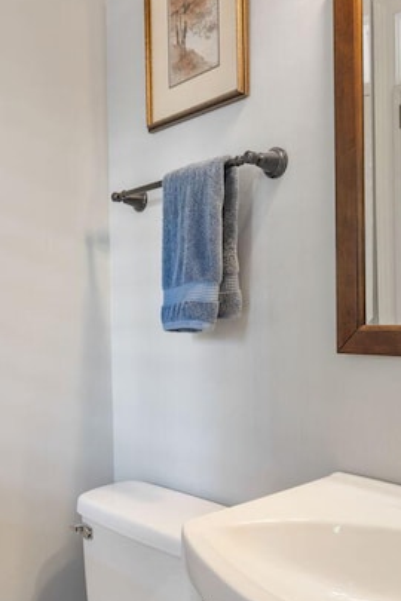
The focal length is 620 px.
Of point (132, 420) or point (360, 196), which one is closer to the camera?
point (360, 196)

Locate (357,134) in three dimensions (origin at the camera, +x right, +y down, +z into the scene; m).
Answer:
(0.26, -0.28, 1.05)

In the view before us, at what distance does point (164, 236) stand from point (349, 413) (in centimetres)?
55

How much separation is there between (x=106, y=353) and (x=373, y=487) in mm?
868

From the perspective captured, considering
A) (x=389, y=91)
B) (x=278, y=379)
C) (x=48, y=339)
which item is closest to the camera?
(x=389, y=91)

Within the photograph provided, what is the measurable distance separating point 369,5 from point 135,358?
0.96m

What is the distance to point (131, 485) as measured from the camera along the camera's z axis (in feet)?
4.81

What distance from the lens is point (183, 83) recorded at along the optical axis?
1428 millimetres

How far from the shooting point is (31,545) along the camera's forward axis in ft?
4.92

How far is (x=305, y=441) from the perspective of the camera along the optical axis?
116 cm

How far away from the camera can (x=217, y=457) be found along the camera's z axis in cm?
135

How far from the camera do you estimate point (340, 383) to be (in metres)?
1.10

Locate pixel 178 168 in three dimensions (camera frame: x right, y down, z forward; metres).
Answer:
(-0.05, -0.31, 1.43)

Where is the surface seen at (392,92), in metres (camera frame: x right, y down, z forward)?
(0.31, -0.34, 1.01)

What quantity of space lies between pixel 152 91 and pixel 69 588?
1278 mm

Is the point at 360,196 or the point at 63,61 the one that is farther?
the point at 63,61

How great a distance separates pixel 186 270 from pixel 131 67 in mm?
669

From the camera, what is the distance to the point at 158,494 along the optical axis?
4.57 ft

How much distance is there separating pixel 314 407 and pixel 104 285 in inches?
29.3

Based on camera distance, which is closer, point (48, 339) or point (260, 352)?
point (260, 352)

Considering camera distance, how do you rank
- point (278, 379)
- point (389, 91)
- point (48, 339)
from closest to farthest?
point (389, 91) → point (278, 379) → point (48, 339)

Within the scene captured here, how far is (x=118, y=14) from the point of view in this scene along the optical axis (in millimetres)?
1652

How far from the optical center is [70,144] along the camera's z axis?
160cm
